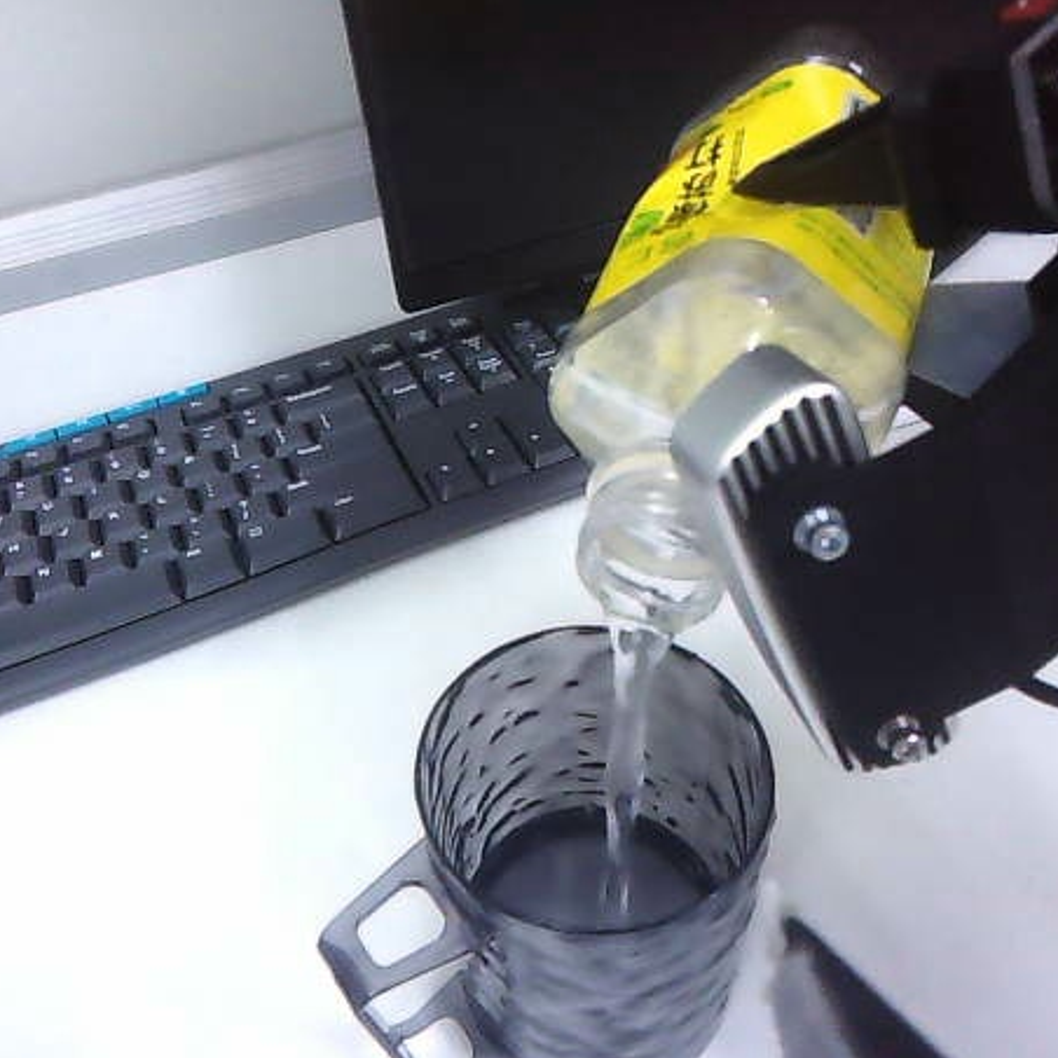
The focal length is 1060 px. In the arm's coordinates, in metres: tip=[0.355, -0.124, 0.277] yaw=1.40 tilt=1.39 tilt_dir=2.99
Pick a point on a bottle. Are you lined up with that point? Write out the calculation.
Bottle: at (752, 282)
Going straight down, the gripper lands: below the picture
Gap right in the picture ≈ 0.059 m
Gap up in the picture ≈ 0.132 m
Picture right, in the arm's axes = (cos(yaw), sin(yaw)) = (cos(1.40), sin(1.40)) = (0.170, 0.985)
Picture up, in the arm's axes = (-sin(yaw), cos(yaw)) = (-0.985, 0.170)
Move = gap right × picture right + gap up × picture up = 0.059 × (0.170, 0.985) + 0.132 × (-0.985, 0.170) = (-0.120, 0.081) m
New position = tip + move = (0.355, -0.124) + (-0.120, 0.081) = (0.235, -0.043) m
Length of the move = √((-0.120)² + 0.081²) = 0.145 m
Lined up (within 0.02 m)? 0.145 ≥ 0.02, so no
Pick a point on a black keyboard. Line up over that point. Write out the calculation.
Black keyboard: at (97, 527)
Going straight down, the gripper lands: below the picture
Gap right in the picture ≈ -0.157 m
Gap up in the picture ≈ 0.275 m
Picture right, in the arm's axes = (cos(yaw), sin(yaw)) = (cos(1.40), sin(1.40)) = (0.170, 0.985)
Picture up, in the arm's axes = (-sin(yaw), cos(yaw)) = (-0.985, 0.170)
Move = gap right × picture right + gap up × picture up = -0.157 × (0.170, 0.985) + 0.275 × (-0.985, 0.170) = (-0.298, -0.108) m
New position = tip + move = (0.355, -0.124) + (-0.298, -0.108) = (0.057, -0.232) m
Length of the move = √((-0.298)² + (-0.108)²) = 0.317 m
Already lined up (within 0.02 m)? 0.317 ≥ 0.02, so no
